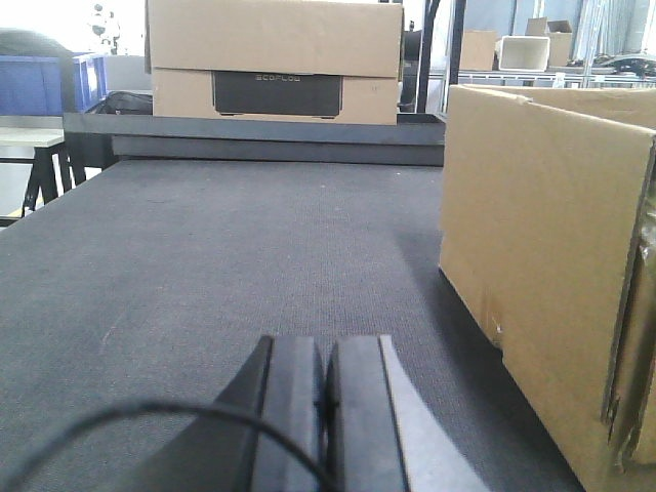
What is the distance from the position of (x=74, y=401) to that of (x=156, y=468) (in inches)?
12.12

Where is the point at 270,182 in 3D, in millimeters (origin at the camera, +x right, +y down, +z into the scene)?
(-73, -68, 833)

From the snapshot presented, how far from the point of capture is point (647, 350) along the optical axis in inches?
8.74

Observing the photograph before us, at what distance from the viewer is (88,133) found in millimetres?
930

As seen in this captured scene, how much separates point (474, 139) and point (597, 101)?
16.3 centimetres

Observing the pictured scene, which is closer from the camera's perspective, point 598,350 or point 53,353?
point 598,350

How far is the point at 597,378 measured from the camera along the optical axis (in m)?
0.248

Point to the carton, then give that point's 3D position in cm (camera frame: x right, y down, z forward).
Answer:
(543, 277), at (13.5, 3.1, 30.0)

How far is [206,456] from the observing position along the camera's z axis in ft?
0.223

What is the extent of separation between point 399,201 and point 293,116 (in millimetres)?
290

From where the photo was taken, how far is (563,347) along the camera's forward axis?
28.1 centimetres

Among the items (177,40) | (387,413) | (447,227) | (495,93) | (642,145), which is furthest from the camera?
(177,40)

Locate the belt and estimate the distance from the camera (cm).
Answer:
(235, 255), 55.7 cm

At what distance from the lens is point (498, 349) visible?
15.18 inches

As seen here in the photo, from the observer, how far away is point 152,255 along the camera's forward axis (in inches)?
21.66

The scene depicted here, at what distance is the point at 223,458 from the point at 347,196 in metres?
0.719

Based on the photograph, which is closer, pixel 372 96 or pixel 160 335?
pixel 160 335

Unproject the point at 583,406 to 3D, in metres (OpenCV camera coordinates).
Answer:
(0.138, 0.093, 0.262)

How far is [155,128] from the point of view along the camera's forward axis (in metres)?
0.916
